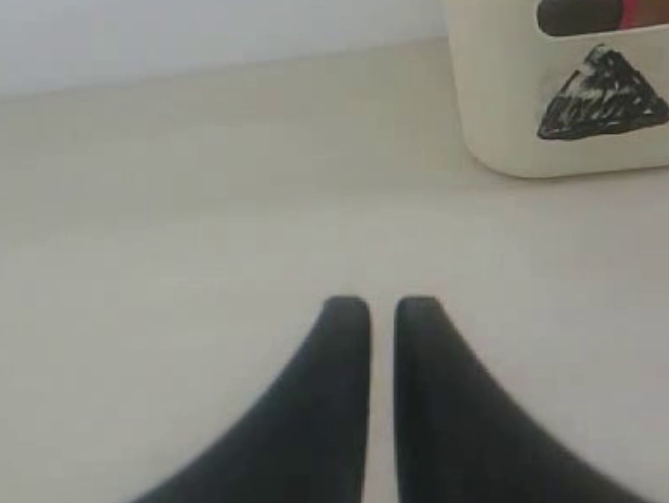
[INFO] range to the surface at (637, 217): 440 mm
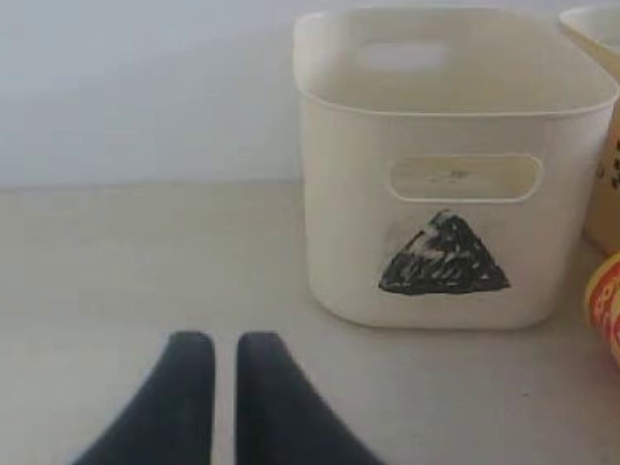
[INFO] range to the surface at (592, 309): 469 mm
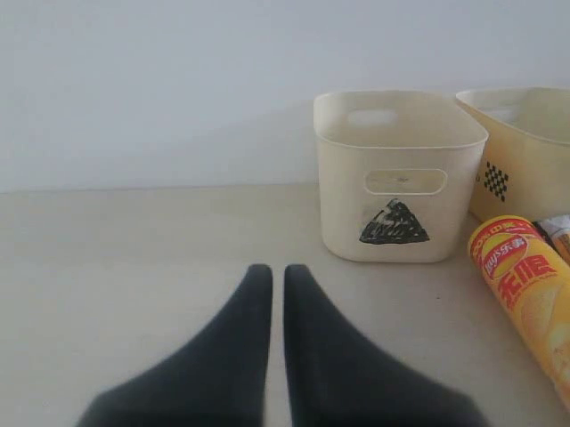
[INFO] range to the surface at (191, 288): 465 mm
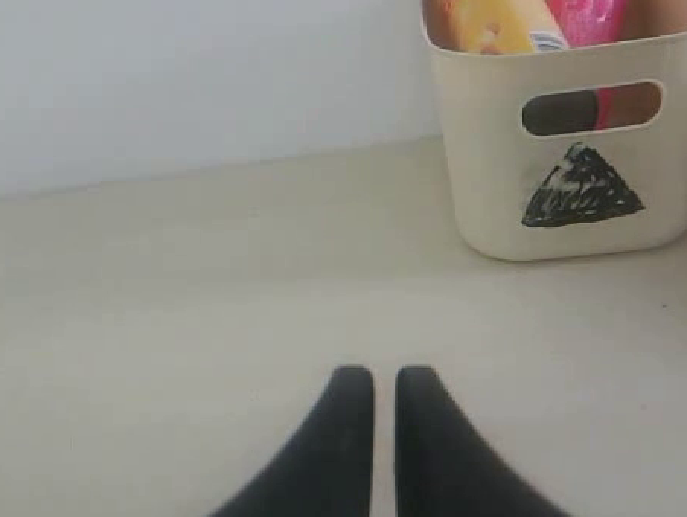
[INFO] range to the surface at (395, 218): 567 mm
